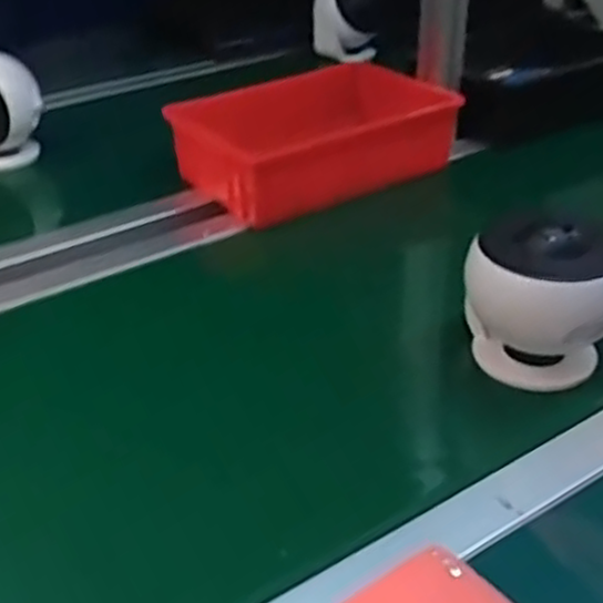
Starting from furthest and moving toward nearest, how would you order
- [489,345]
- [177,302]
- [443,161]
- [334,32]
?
[334,32] > [443,161] > [177,302] > [489,345]

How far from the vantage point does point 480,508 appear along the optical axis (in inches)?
20.64

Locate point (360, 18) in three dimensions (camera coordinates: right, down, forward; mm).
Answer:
(172, -826, 2358)

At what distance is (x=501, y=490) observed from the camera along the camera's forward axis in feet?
1.711

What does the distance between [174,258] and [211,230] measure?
0.084 metres

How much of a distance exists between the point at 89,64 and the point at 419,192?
3.295ft

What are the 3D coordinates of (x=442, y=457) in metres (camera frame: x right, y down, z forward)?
(0.207, 0.228, 1.199)

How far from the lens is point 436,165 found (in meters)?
1.032

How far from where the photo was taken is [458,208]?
1061 millimetres

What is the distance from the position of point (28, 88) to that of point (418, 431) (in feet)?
2.377

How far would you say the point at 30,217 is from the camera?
3.459 ft

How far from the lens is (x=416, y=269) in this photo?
1.140m

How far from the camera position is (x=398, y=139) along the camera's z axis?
1.050m

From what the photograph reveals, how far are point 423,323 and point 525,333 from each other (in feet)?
1.940

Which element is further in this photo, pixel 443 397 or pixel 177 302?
pixel 443 397

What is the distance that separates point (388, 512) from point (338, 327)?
280 mm

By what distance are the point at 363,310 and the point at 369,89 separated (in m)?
0.331

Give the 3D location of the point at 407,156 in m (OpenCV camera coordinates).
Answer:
(0.137, -0.188, 1.057)

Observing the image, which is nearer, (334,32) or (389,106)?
(389,106)

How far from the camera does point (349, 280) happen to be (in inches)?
47.31

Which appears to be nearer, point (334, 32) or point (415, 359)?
point (415, 359)

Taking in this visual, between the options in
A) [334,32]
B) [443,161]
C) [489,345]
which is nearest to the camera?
[489,345]

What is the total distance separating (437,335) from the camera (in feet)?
3.847
